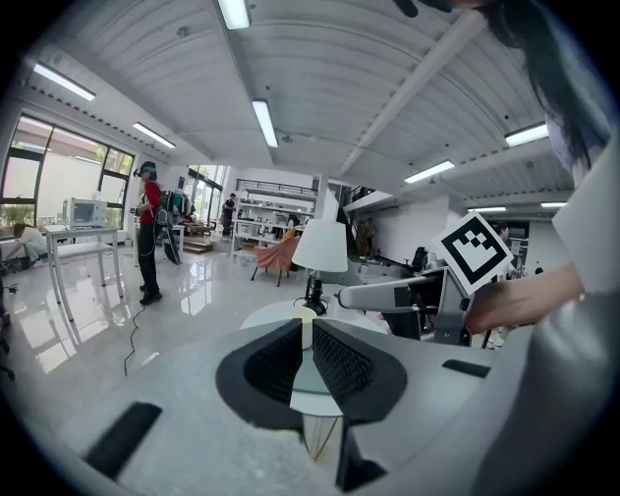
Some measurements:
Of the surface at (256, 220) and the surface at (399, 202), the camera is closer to the surface at (256, 220).
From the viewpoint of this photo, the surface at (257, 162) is 3.58 m away.
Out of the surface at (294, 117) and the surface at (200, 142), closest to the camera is the surface at (294, 117).
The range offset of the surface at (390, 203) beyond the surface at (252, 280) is 2.77 m.
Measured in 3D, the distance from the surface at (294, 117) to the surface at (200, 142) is 2.50 m.
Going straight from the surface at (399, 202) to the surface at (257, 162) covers 4.95 m.
